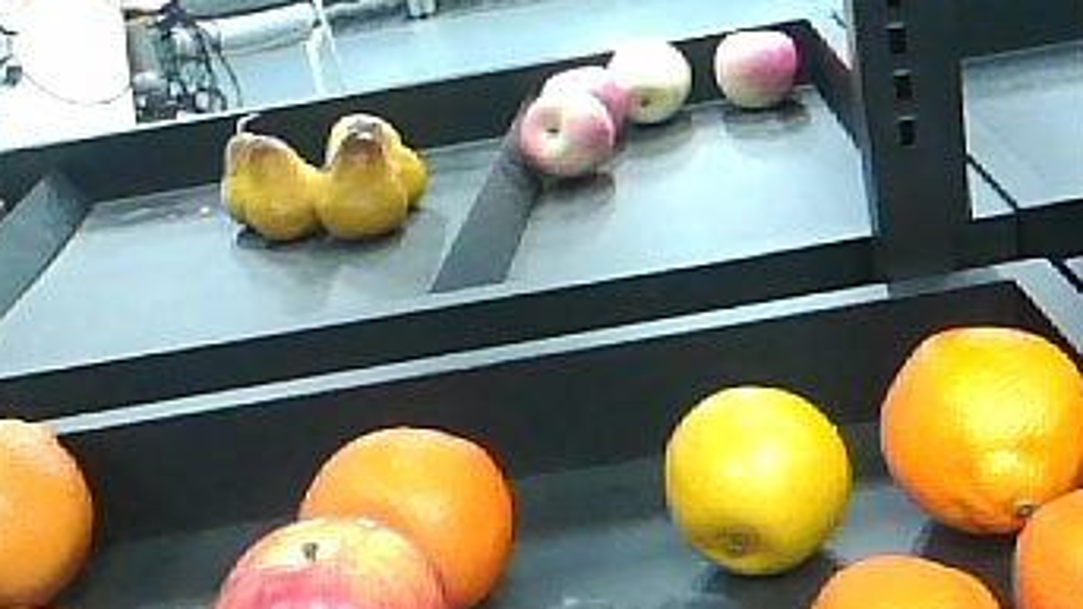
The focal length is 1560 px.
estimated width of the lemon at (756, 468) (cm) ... 8.5
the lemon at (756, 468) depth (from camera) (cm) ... 68.2
